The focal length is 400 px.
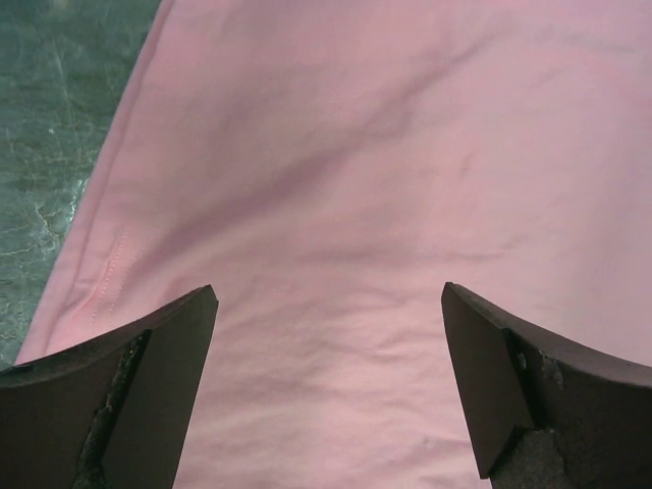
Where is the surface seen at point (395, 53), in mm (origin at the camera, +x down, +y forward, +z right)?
(-110, 227, 37)

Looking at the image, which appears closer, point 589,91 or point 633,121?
point 589,91

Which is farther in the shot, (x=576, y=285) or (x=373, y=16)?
(x=576, y=285)

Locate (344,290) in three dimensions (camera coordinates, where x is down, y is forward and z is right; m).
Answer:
(0.027, 0.241, 0.008)

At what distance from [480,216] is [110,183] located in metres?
0.222

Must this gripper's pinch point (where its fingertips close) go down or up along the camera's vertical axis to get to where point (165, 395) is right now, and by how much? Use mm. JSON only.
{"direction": "down", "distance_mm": 22}

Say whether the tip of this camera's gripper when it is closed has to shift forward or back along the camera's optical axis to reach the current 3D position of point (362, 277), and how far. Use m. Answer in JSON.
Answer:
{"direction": "forward", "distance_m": 0.094}

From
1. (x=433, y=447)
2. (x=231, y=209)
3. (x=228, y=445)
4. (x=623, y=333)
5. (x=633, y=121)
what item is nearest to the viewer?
(x=231, y=209)

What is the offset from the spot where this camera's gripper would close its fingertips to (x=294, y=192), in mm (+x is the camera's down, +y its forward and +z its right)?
(-48, 71, -19)

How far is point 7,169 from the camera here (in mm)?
172

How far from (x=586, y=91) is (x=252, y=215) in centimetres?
26.1

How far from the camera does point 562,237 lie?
0.306 meters

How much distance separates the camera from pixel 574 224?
0.308 metres

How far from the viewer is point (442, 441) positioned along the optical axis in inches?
11.46

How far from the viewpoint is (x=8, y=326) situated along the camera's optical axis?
0.596 ft

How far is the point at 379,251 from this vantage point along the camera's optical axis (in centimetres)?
24.5

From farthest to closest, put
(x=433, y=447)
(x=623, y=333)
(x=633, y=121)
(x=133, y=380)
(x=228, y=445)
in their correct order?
(x=623, y=333) → (x=633, y=121) → (x=433, y=447) → (x=228, y=445) → (x=133, y=380)

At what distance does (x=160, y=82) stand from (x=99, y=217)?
0.231 ft

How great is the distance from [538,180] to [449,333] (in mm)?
196

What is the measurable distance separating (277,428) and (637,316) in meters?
0.336

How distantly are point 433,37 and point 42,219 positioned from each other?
22.9 cm

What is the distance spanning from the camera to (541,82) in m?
0.273

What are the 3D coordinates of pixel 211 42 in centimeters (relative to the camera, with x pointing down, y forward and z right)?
(-9.9, 19.2, -5.8)

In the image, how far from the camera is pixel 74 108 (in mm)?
177

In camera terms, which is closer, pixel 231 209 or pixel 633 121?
pixel 231 209

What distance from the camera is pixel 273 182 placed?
21.5 cm

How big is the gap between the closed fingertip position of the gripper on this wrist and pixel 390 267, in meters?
0.108
